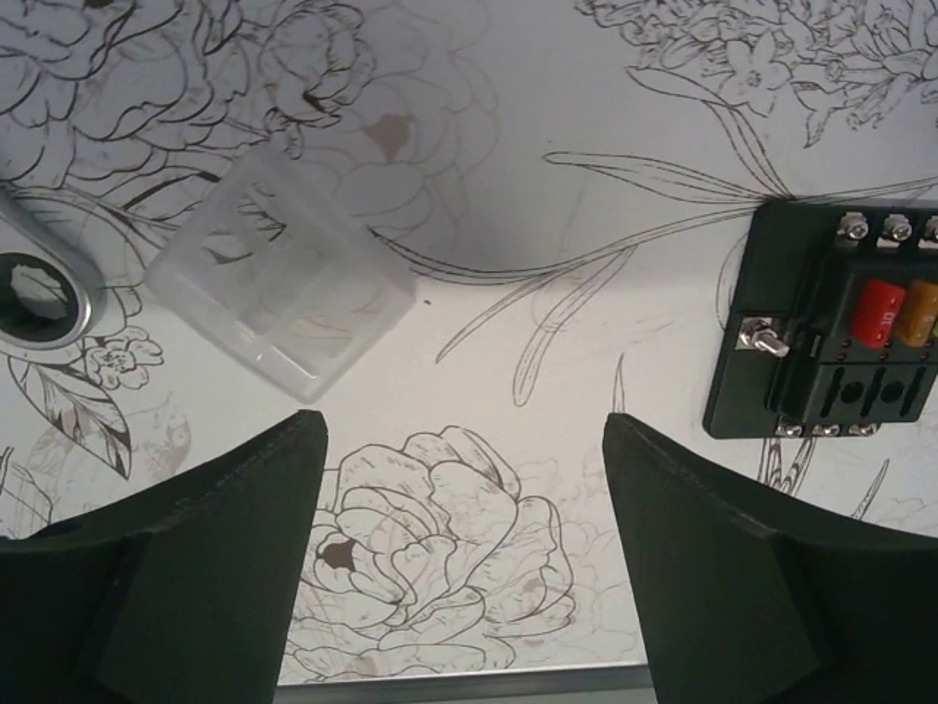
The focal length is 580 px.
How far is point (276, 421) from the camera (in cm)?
19.5
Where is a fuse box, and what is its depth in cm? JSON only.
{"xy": [828, 352], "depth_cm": 18.5}
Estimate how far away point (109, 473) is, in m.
0.196
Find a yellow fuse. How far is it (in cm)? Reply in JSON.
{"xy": [913, 326], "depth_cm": 17.3}
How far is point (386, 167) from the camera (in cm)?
16.6
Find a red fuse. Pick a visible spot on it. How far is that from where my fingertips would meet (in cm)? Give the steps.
Where the fingertips would meet: at (445, 423), depth ≈ 15.0 cm
Red fuse: at (881, 299), depth ≈ 16.8 cm
Forward = object depth - fingertip depth = 16.8 - 15.0 = 1.8 cm
Right of the fingertips ≈ 12.8 cm
Down from the fingertips ≈ -3.4 cm
Total distance = √(forward² + right² + down²) = √(1.8² + 12.8² + (-3.4)²) = 13.4 cm
